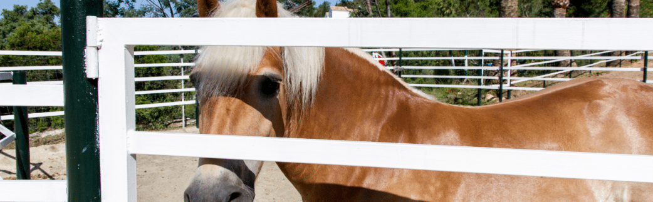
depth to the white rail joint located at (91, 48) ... 1.1 meters
